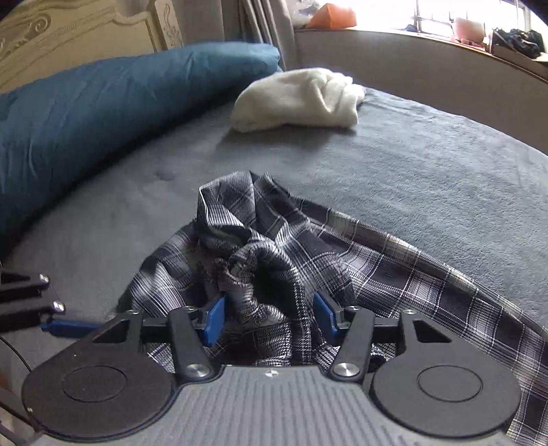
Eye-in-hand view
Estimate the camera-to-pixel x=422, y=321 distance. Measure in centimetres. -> About 7 cm
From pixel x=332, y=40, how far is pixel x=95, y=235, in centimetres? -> About 129 cm
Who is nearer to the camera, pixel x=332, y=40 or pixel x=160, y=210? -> Pixel x=160, y=210
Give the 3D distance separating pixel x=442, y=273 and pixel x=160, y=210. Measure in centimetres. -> About 34 cm
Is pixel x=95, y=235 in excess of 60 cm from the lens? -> No
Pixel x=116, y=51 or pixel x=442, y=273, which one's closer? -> Pixel x=442, y=273
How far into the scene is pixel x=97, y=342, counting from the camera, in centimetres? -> About 6 cm
